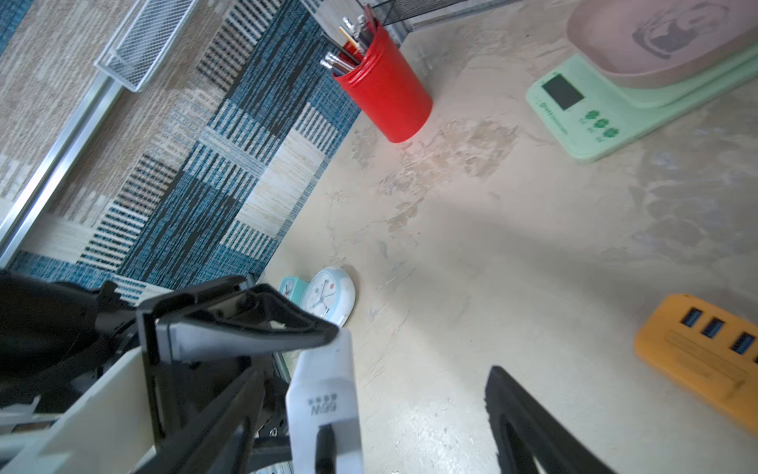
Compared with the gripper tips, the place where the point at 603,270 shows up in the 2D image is higher.
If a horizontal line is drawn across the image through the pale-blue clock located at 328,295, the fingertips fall below it.
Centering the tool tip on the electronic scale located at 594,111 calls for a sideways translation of 22.5cm to the right.
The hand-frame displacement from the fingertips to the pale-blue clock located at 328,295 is 7.6cm to the left, 18.0cm down and 27.3cm forward.
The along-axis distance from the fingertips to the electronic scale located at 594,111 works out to 23.8cm.
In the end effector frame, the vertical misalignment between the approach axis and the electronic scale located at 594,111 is 7.2cm up.
